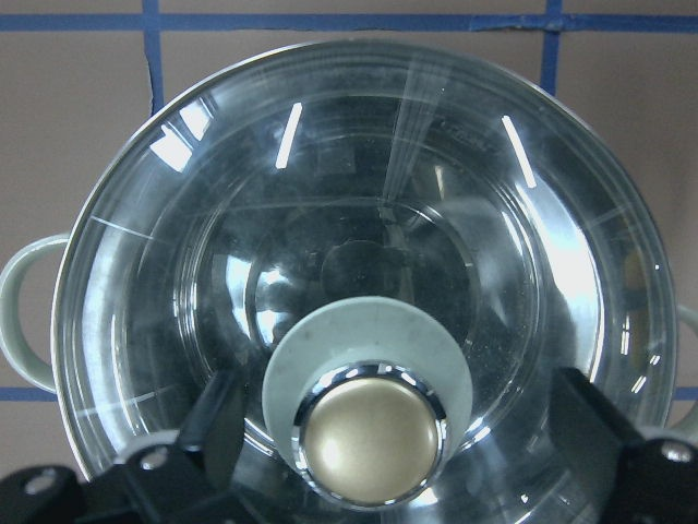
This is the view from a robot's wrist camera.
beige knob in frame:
1
